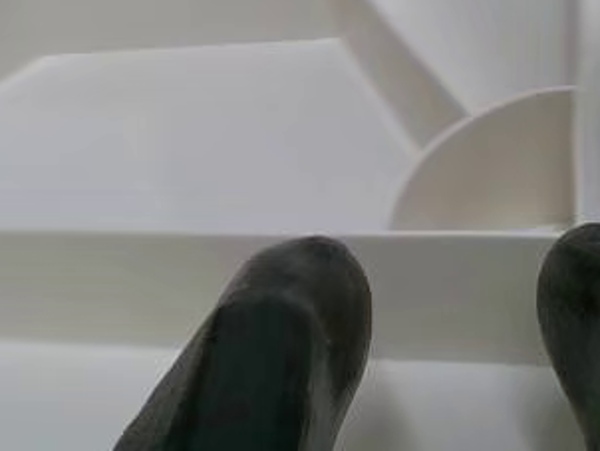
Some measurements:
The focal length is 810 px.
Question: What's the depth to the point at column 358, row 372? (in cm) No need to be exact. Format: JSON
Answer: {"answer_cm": 10}

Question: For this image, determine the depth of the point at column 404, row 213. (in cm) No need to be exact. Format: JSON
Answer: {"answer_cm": 14}

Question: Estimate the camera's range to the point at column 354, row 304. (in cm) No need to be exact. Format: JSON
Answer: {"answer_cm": 9}

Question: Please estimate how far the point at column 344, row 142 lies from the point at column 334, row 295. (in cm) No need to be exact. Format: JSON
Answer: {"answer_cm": 9}

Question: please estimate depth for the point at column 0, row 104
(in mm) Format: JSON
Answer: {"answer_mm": 220}

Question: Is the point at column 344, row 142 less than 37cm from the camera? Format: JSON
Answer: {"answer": true}

